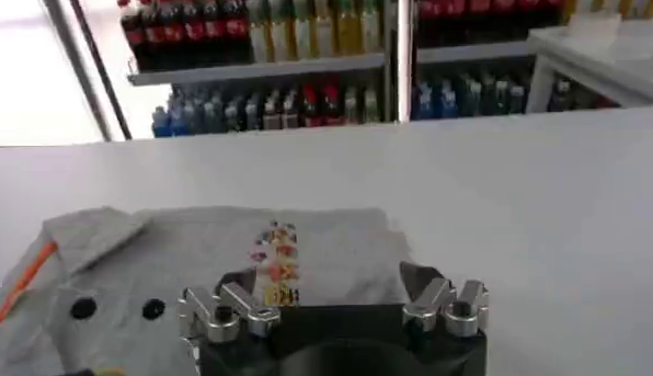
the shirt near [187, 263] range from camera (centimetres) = 28.3
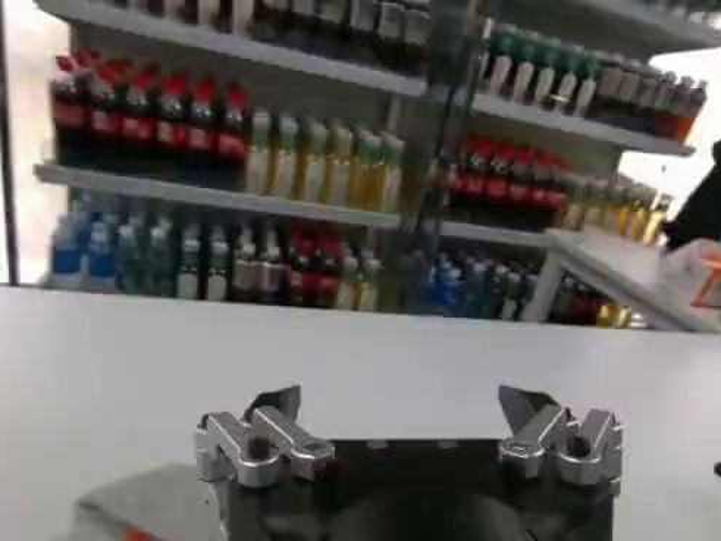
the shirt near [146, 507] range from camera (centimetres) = 29.3
